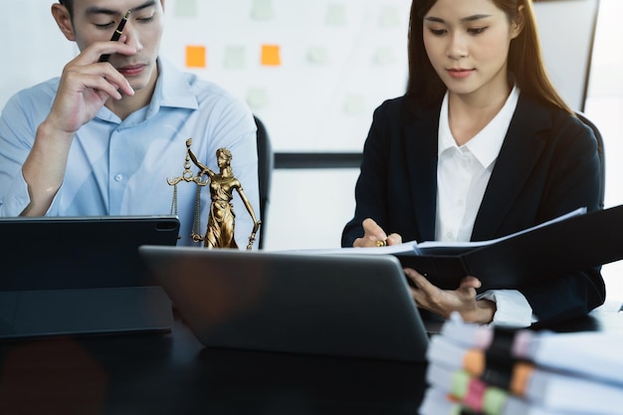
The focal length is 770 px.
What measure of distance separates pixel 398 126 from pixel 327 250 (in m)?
0.85

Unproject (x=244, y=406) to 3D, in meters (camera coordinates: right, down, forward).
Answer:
(-0.07, 0.21, 0.82)

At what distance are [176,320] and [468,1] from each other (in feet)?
2.98

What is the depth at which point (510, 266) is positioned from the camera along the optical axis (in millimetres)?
1150

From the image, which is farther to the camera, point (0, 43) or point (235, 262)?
point (0, 43)

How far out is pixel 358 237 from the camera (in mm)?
1676

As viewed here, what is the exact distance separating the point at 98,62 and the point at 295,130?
7.36ft

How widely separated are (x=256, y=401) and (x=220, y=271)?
16cm

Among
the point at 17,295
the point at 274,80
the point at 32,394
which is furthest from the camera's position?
the point at 274,80

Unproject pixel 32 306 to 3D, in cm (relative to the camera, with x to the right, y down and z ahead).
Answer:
(-39, 14, 108)

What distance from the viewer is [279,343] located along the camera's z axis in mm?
983

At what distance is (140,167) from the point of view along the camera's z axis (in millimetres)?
1854

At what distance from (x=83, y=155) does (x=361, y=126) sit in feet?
7.29

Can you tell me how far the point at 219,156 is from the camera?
1253mm

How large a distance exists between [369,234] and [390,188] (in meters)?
0.39

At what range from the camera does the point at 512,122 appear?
1.66m

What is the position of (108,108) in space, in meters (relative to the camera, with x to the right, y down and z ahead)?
(-0.49, -0.24, 1.88)

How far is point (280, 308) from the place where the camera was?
918mm

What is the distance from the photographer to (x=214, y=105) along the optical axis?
6.39ft

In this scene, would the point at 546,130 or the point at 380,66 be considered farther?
the point at 380,66

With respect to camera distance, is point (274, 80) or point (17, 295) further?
point (274, 80)

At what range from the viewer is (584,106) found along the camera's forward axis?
3.61 meters

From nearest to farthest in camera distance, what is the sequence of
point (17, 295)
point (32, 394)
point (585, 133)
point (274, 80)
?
1. point (32, 394)
2. point (17, 295)
3. point (585, 133)
4. point (274, 80)
